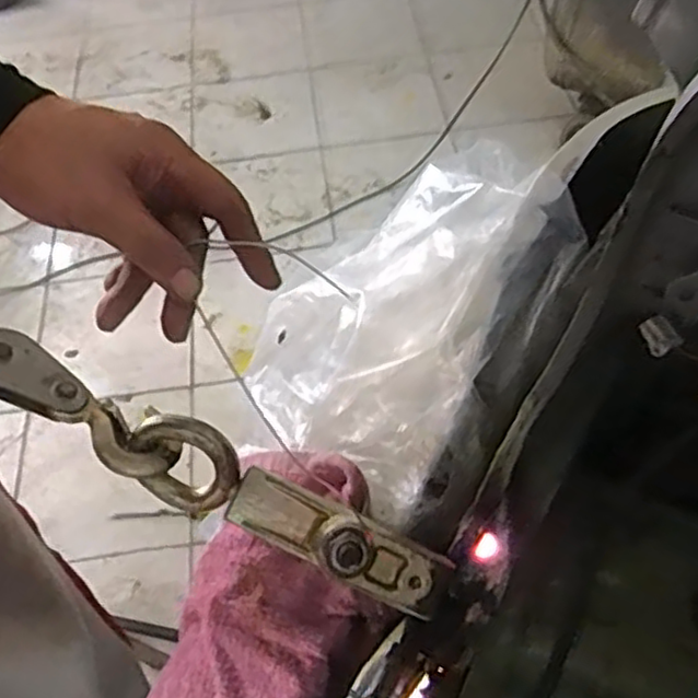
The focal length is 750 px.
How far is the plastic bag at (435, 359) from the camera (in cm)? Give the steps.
Edges: (555, 172), (381, 520)
Actual size ≈ 29.2 cm
Size in pixels = √((555 − 381)² + (520 − 172)²) = 389 px
Depth = focal length × actual size / size in pixels = 750 × 29.2 / 389 = 56.3 cm
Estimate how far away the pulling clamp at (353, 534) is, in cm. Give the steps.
Edges: (236, 489), (439, 593)
Actual size ≈ 13.2 cm
Size in pixels = √((439 − 236)² + (593 − 489)²) = 228 px
Depth = focal length × actual size / size in pixels = 750 × 13.2 / 228 = 43.4 cm
